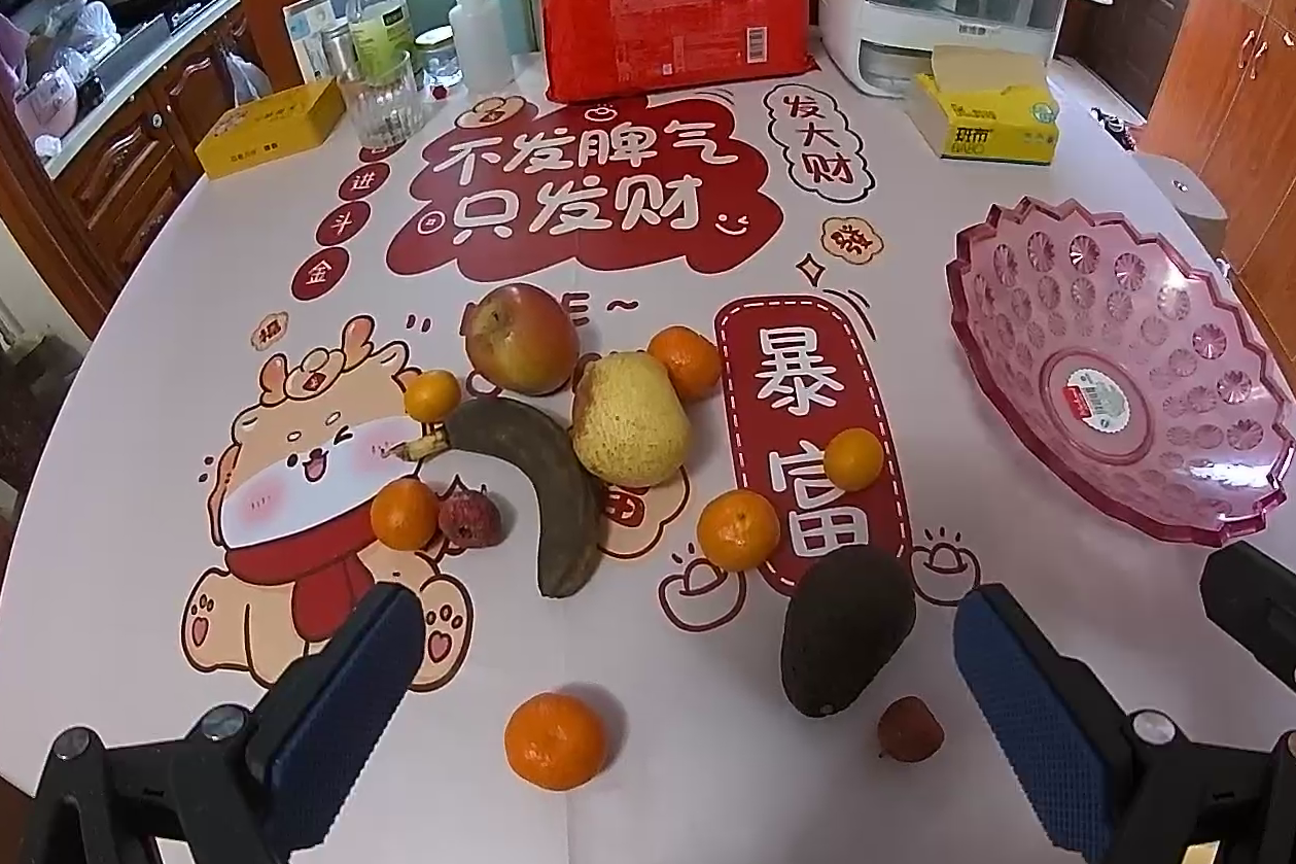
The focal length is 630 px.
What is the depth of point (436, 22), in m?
0.619
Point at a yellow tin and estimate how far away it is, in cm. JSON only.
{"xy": [269, 129], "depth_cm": 57.1}
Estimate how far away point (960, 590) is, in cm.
30.9
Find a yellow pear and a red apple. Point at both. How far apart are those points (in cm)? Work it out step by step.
Yellow pear: at (629, 418), depth ≈ 30.3 cm
Red apple: at (521, 338), depth ≈ 35.1 cm
Gap across the image ≈ 8.0 cm
Depth gap = 35.1 - 30.3 = 4.8 cm
Total distance = sqrt(gap across the image^2 + depth gap^2) = sqrt(8.0^2 + 4.8^2) = 9.3 cm
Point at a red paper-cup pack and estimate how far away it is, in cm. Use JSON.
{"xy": [674, 21], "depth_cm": 54.7}
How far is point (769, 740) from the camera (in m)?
0.271
